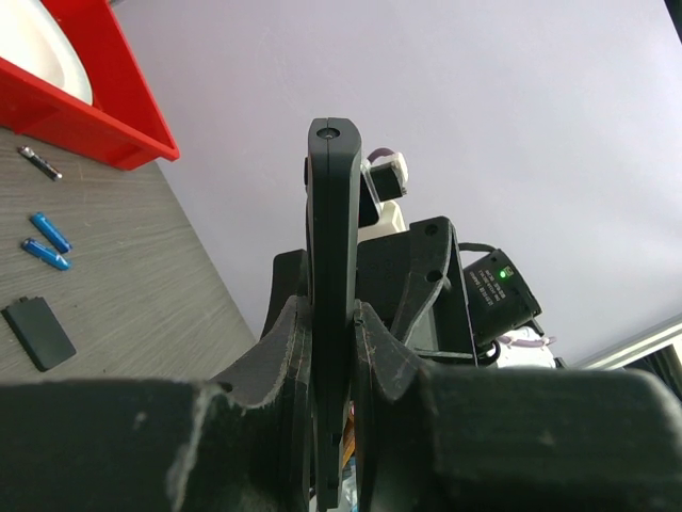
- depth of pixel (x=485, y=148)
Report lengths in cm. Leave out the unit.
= 75.4
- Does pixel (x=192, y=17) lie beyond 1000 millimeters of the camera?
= no
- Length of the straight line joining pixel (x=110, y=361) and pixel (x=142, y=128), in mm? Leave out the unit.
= 361
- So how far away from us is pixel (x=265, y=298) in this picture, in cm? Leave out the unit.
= 77.5
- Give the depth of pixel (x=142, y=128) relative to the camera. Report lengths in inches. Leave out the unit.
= 23.6
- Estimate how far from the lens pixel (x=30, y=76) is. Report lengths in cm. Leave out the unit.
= 34.4
